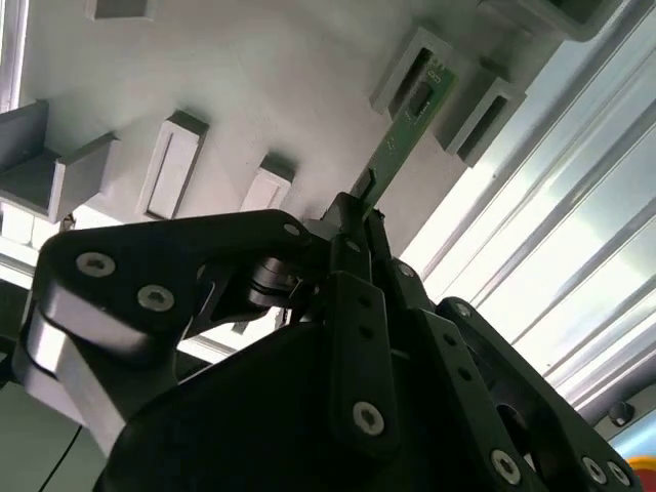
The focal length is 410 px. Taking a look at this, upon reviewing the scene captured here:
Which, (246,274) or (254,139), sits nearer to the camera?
(246,274)

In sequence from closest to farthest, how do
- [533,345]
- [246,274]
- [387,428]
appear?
[387,428], [246,274], [533,345]

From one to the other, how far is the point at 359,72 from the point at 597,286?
187 millimetres

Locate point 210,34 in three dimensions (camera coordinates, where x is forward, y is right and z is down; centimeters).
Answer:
(17.3, -5.0, -9.0)

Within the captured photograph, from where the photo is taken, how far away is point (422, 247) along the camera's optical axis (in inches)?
9.10

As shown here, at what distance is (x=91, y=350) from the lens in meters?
0.067

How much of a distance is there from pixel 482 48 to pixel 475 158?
0.046 metres

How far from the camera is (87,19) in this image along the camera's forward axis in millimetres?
173

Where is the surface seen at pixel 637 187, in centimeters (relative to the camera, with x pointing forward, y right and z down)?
(20.5, 15.9, -2.9)

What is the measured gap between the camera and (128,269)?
0.245 ft

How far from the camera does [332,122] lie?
0.189 metres

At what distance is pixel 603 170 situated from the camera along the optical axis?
0.663 ft

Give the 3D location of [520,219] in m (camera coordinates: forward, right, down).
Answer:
(0.219, 0.105, -0.013)

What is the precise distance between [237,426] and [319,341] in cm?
2.6

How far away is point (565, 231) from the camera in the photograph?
22.1 cm

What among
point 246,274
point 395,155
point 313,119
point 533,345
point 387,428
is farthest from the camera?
point 533,345

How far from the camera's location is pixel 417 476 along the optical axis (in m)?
0.065

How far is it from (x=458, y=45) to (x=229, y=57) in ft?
0.324

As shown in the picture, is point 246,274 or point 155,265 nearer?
point 155,265

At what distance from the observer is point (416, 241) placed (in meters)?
0.229

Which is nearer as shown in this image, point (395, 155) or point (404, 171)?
point (395, 155)

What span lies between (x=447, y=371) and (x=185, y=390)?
50 millimetres

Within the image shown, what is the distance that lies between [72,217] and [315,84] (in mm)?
167
